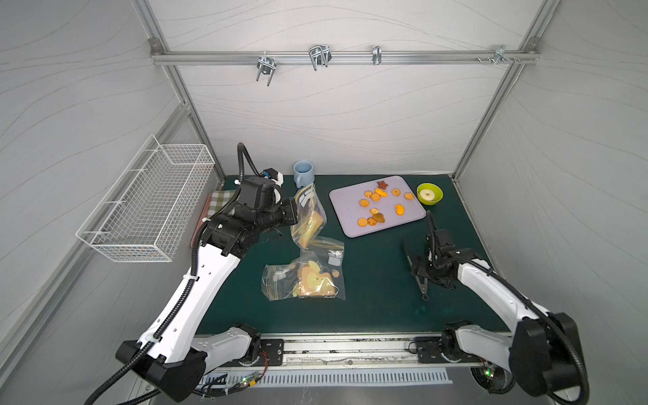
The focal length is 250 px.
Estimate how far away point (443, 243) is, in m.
0.69
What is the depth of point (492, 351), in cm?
53.9
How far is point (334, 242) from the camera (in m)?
0.98
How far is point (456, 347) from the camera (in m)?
0.66
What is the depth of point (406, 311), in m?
0.83
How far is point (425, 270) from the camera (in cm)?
78.4
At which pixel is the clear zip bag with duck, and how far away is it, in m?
(306, 276), 0.861 m
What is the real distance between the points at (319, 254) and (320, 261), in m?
0.04
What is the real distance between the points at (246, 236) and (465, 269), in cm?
49.9
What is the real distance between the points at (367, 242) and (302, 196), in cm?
38.1
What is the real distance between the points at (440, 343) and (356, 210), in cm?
56.6
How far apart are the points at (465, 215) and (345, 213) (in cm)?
53.6
